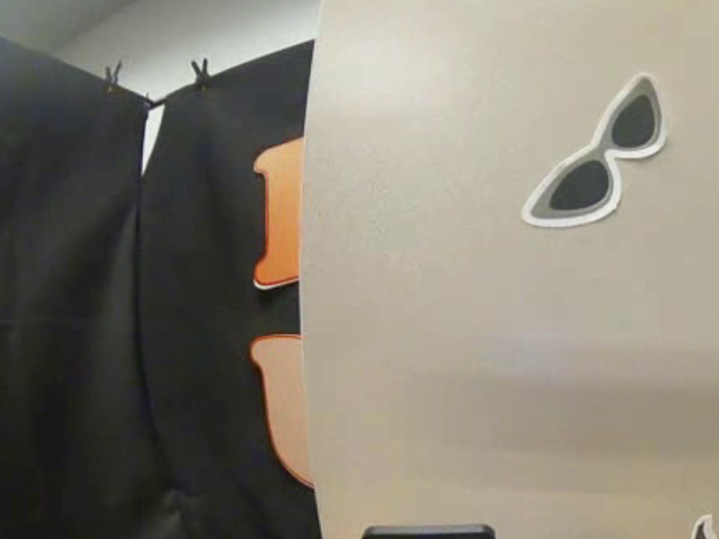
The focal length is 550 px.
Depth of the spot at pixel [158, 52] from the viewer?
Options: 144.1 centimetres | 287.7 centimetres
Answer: 144.1 centimetres
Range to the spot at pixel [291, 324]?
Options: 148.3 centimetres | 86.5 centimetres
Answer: 86.5 centimetres
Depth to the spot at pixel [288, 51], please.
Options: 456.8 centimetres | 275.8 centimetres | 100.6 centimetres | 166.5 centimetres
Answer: 100.6 centimetres
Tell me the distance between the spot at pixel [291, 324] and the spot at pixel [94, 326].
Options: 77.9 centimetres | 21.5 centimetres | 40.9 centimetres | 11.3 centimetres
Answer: 40.9 centimetres
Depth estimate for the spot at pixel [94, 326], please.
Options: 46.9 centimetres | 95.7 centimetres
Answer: 95.7 centimetres
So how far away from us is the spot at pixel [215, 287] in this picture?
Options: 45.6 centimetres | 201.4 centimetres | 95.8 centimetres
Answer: 95.8 centimetres
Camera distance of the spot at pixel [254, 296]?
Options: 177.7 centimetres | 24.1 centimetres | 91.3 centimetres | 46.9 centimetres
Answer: 91.3 centimetres
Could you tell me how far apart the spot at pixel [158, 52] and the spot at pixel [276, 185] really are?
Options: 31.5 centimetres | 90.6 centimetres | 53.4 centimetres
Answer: 90.6 centimetres
